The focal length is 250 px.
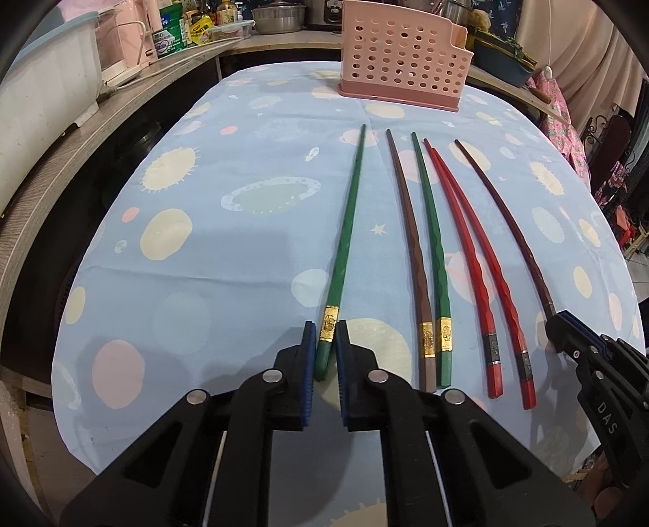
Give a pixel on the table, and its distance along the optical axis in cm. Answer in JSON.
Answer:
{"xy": [170, 284], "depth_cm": 13.8}

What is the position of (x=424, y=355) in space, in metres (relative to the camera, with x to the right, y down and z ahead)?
(0.052, 0.049, 0.118)

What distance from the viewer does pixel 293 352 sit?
94 millimetres

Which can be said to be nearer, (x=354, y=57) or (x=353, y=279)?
(x=353, y=279)

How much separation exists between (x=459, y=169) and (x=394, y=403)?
222mm

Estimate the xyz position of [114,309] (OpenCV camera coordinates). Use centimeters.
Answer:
(-14.7, 3.3, 12.5)

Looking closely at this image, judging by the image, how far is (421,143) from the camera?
223mm

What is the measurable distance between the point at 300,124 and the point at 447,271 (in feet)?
0.671

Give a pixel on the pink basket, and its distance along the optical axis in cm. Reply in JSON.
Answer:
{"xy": [400, 61], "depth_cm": 23.5}

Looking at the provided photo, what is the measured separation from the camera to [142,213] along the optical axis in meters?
0.170

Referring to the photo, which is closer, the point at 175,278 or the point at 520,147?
the point at 175,278

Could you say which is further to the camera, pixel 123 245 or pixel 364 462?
pixel 123 245

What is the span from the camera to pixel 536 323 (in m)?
0.126

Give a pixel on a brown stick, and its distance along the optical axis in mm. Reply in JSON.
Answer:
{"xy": [410, 243], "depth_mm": 156}

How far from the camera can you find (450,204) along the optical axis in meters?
0.176

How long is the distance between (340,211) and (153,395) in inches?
6.67

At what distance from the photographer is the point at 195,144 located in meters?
0.220

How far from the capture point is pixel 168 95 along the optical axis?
14.22 inches

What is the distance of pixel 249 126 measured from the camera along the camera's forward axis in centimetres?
23.5

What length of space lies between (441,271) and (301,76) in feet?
1.301

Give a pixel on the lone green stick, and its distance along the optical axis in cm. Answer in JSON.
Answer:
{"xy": [349, 227], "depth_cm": 16.1}
